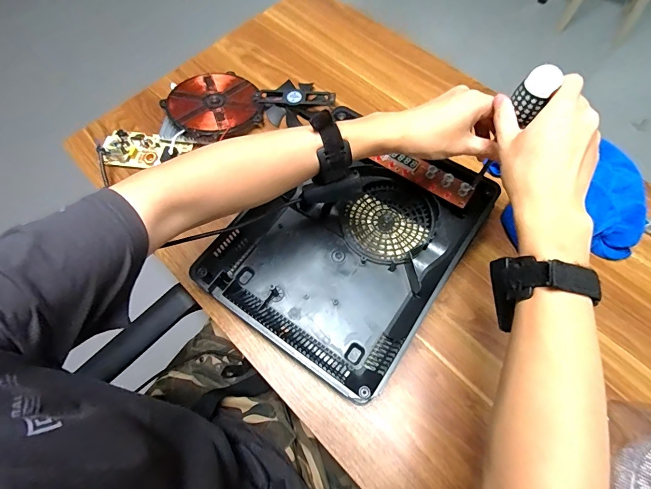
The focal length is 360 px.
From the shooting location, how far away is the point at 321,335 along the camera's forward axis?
46.0cm

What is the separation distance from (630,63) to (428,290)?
211.4 cm

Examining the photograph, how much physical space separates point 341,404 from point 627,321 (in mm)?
393

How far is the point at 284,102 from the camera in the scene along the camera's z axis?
623 mm

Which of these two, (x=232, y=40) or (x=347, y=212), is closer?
(x=347, y=212)

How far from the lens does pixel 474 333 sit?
470 millimetres

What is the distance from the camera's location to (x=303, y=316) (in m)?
0.470

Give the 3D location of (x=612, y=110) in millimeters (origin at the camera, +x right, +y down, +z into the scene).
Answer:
(1421, -663, 1797)

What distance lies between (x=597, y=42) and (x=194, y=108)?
2.090 metres

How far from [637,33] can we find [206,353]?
235.1 cm

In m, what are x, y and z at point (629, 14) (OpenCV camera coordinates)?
(1.414, -1.068, 1.688)

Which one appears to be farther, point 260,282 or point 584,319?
point 260,282

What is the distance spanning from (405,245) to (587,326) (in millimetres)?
262

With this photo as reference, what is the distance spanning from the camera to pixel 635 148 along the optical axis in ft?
5.854

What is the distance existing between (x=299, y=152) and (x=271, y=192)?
5.1cm

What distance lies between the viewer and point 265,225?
1.715ft

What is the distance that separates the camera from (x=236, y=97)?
63.3cm

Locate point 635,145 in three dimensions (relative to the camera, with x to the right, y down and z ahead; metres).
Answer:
(1.528, -0.489, 1.788)

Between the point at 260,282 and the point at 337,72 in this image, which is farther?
the point at 337,72

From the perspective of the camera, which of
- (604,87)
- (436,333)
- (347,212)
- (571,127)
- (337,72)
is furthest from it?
(604,87)

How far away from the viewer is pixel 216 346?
0.642 metres

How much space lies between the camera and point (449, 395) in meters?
0.438

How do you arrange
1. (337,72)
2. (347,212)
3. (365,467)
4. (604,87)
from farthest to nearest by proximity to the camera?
(604,87) > (337,72) > (347,212) > (365,467)
